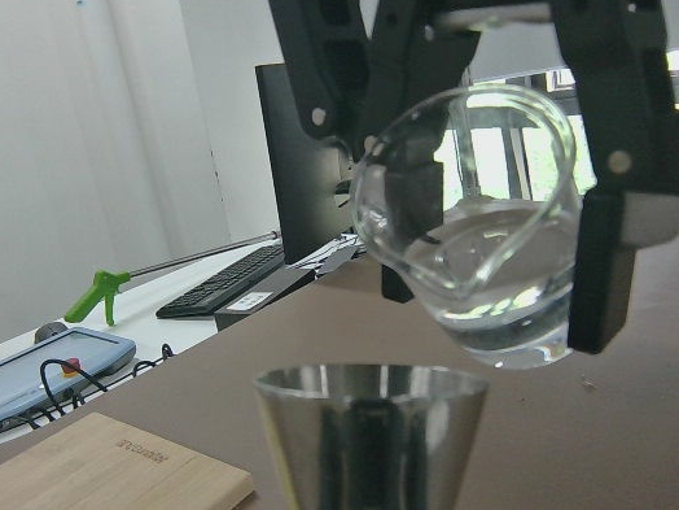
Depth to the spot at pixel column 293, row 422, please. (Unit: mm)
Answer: 103 millimetres.
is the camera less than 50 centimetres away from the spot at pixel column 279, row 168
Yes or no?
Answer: No.
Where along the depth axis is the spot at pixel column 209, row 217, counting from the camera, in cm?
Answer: 255.2 centimetres.
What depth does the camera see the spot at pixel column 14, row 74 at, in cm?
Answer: 245.6 centimetres.
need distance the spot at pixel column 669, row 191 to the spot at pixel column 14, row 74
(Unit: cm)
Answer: 281.9 centimetres.
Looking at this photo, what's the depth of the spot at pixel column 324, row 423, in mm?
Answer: 100 millimetres.
